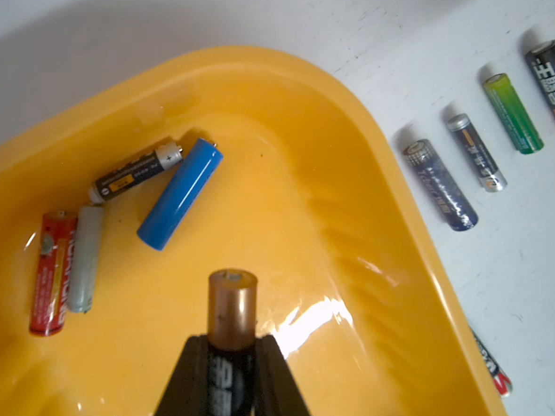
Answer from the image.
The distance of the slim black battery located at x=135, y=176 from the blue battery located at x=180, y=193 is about 2.1 cm.
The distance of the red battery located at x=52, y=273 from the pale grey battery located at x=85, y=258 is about 1.4 cm.
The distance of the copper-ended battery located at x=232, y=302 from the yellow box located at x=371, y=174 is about 6.5 cm.
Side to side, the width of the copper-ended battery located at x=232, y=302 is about 1.3 cm.
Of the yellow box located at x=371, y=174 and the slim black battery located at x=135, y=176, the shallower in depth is the yellow box.
